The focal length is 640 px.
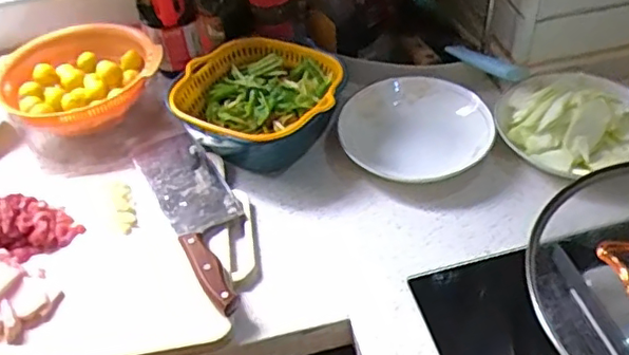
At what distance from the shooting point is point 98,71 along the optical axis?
3.032 ft

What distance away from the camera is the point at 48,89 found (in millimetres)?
896

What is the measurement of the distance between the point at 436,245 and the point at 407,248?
0.032 meters

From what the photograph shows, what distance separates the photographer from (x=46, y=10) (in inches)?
36.46

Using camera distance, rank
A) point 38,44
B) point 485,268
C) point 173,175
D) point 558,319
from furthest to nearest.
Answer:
point 485,268
point 38,44
point 173,175
point 558,319

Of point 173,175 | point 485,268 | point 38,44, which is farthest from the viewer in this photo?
point 485,268

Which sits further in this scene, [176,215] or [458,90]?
[458,90]

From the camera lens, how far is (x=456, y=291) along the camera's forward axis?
119.8 cm

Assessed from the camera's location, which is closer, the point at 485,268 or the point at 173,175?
the point at 173,175

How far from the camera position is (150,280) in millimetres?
701

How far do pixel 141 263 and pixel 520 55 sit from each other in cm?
55.6

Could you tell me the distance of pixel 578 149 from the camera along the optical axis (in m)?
0.756

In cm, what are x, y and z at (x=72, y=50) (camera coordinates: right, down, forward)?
(-34.6, -18.2, 92.0)

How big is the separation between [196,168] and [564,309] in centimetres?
46.2

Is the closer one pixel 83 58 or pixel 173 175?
pixel 173 175

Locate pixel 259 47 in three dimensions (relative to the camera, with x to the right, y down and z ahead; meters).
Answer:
(-0.075, -0.176, 0.867)

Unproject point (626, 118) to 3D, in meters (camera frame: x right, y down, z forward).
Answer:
(0.372, -0.070, 0.768)

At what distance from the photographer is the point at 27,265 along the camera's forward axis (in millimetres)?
731

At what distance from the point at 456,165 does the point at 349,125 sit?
0.497 feet

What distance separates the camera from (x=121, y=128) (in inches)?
35.35

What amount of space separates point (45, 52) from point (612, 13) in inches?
30.72

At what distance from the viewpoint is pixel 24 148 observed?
87.5 cm

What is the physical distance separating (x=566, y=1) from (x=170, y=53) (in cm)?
55.3
